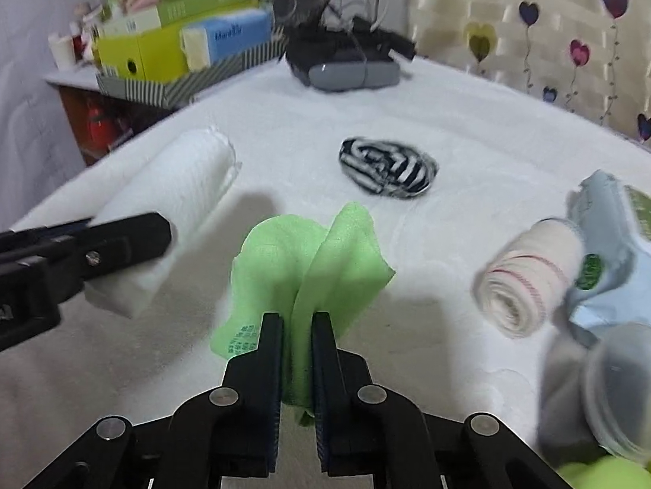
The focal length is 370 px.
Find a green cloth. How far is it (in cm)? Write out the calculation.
Position in the image: (294, 269)
Edge pixels: (240, 252), (352, 321)
Span in pixels = sqrt((352 - 240)^2 + (321 - 252)^2) = 132 px
Real span ≈ 5.2 cm
Depth = focal length * real span / span in pixels = 370 * 5.2 / 132 = 14.6 cm
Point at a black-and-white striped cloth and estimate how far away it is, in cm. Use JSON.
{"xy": [397, 170], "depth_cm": 26.4}
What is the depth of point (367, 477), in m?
0.137
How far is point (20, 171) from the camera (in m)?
0.869
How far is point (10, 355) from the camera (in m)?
0.184
